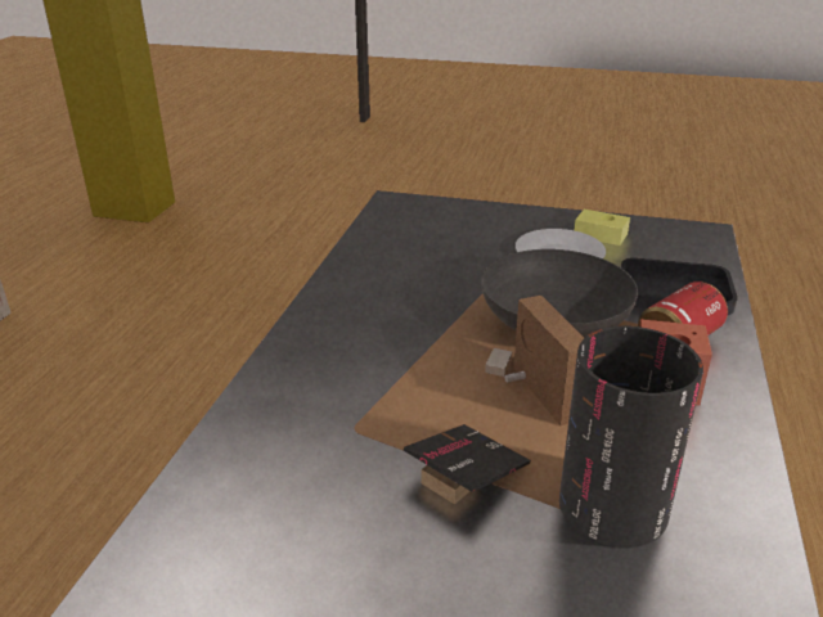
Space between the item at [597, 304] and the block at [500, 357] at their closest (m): 0.030 metres
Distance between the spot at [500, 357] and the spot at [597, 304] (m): 0.205 metres
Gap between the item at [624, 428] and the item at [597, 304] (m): 0.196 metres
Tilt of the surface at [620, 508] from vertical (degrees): 0°
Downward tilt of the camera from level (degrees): 31°
